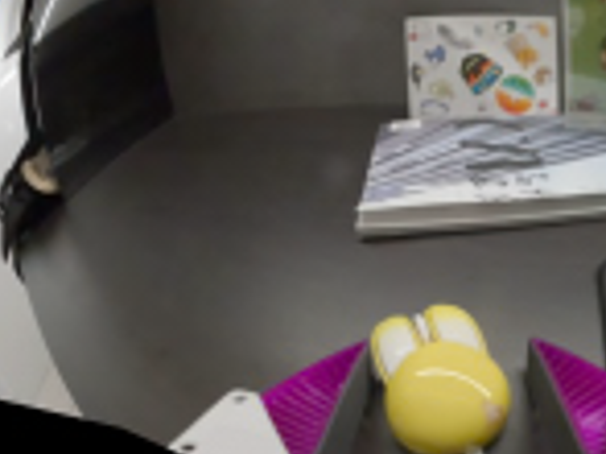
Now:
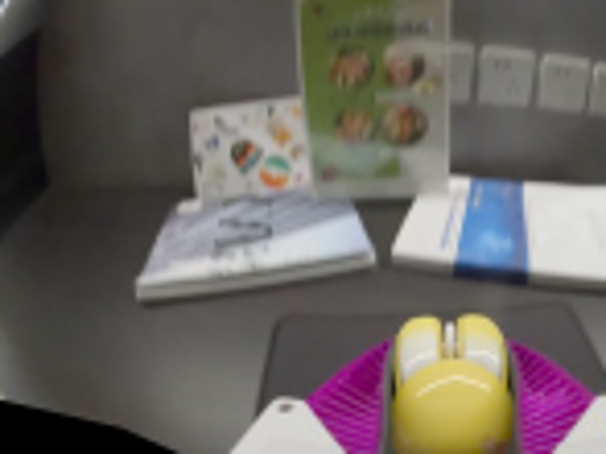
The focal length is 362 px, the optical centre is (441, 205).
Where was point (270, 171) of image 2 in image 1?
[508, 94]
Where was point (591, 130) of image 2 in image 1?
out of view
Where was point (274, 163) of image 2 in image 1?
[514, 85]
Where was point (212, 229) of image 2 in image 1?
[453, 151]
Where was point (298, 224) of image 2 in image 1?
[568, 154]
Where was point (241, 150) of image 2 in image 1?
[474, 66]
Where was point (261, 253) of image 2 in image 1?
[541, 181]
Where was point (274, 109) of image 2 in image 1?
[515, 25]
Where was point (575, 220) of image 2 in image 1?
out of view
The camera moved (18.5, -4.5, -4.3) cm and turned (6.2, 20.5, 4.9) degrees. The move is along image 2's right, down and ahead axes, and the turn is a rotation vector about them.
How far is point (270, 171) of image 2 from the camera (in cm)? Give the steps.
Match in image 1: (508, 94)
Lens distortion: too large to triangulate
Depth ~ 53.8 cm
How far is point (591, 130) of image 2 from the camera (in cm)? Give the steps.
Match in image 1: out of view, so can't triangulate
Depth ~ 61.4 cm
